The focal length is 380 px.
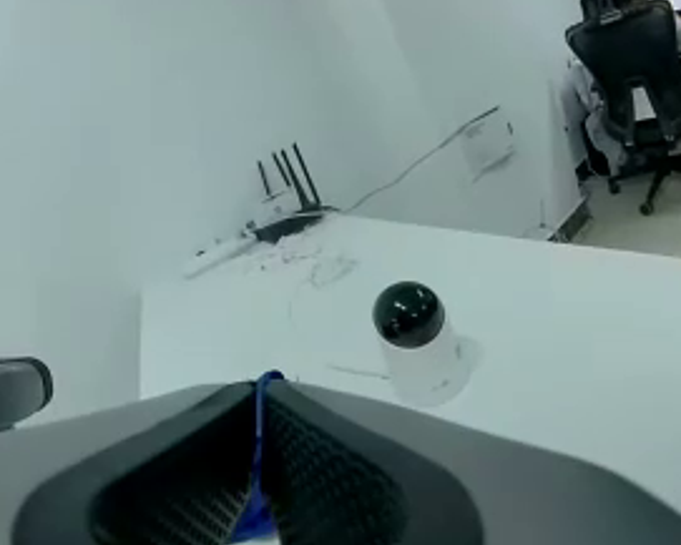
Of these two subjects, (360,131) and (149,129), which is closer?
(149,129)

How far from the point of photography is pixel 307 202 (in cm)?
103.6

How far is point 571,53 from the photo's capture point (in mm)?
2004

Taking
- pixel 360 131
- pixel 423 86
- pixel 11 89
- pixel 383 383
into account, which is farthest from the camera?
pixel 360 131

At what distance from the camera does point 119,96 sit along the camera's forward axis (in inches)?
36.61

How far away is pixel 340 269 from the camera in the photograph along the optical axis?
0.726 meters

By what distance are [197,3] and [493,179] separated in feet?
4.199

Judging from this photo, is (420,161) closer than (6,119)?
No

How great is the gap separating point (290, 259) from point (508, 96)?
4.051ft

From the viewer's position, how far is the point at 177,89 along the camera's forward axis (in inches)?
39.98

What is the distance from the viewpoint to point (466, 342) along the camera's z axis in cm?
42.5

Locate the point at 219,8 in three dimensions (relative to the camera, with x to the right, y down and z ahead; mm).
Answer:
(-379, -871, 1024)

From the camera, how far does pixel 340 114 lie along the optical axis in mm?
1325

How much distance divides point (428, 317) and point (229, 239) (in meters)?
0.883

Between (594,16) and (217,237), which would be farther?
(594,16)

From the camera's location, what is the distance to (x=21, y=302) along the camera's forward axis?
896 mm

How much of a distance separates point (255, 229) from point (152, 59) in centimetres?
63.4

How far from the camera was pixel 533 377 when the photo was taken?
1.125 ft

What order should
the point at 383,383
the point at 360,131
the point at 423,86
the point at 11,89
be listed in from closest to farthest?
the point at 383,383
the point at 11,89
the point at 423,86
the point at 360,131

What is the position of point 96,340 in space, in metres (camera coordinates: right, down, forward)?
(-0.735, 0.236, 1.034)

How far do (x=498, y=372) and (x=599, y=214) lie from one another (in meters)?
1.990

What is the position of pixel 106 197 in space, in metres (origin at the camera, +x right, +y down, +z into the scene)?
(-0.688, -0.206, 0.975)

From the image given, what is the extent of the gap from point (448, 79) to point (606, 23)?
2.563 feet
